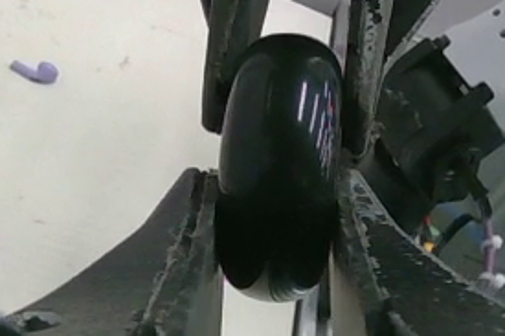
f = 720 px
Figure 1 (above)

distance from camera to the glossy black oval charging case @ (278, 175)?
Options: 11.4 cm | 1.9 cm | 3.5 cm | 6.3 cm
11.4 cm
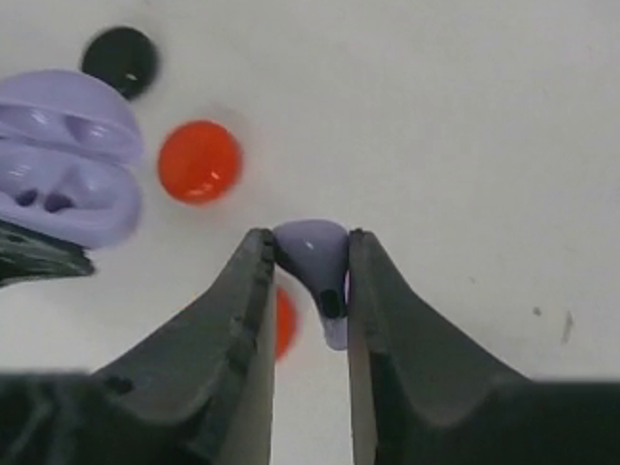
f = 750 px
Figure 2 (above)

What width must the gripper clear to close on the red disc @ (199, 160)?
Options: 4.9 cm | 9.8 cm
4.9 cm
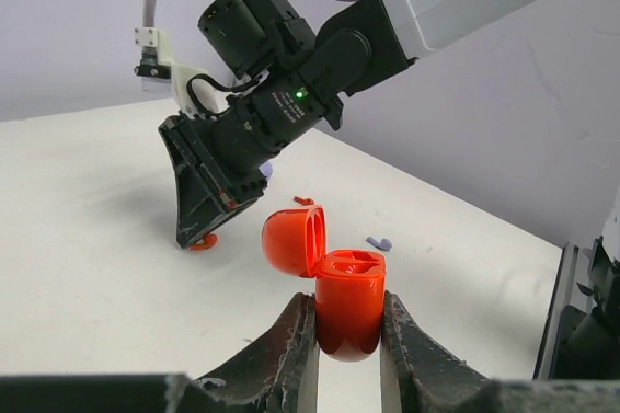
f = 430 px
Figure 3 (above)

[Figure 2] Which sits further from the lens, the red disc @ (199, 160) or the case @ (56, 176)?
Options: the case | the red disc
the red disc
